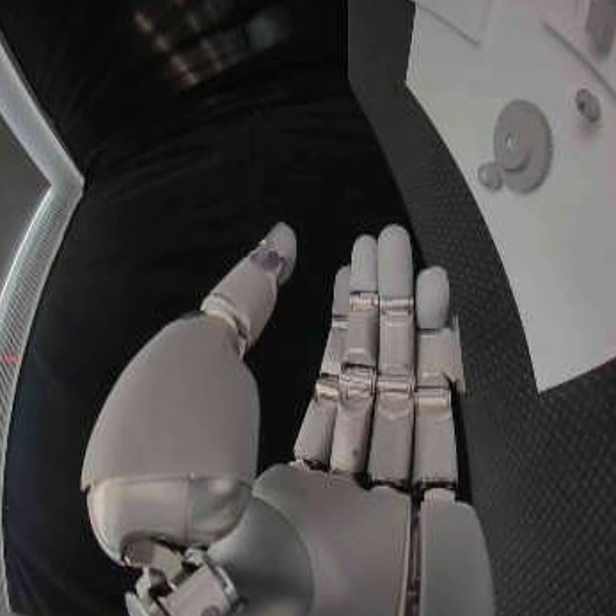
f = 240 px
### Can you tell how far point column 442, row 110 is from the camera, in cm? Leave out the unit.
24.2

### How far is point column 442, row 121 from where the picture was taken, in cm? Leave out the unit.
24.8

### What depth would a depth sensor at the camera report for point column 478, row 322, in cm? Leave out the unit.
25.0

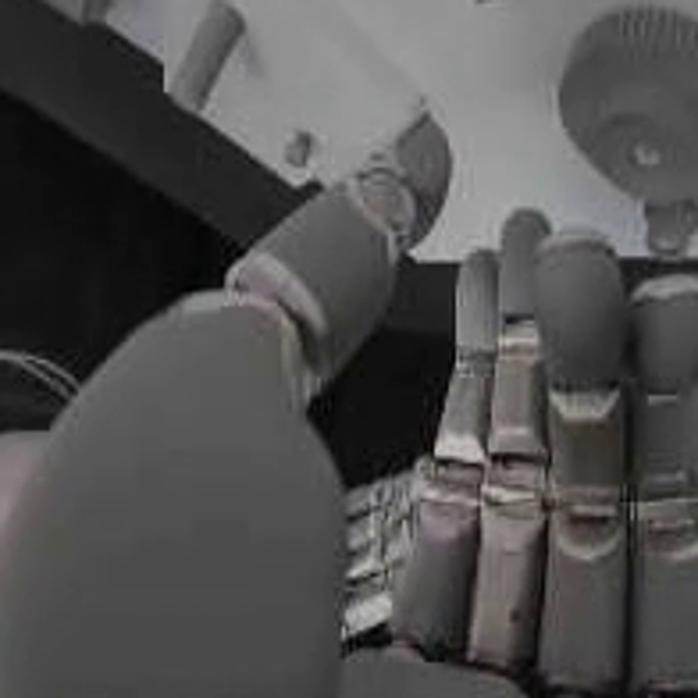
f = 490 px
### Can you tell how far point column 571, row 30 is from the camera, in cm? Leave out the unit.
12.4

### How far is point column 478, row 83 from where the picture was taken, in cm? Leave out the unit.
16.6

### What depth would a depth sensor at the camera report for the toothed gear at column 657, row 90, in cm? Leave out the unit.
10.7

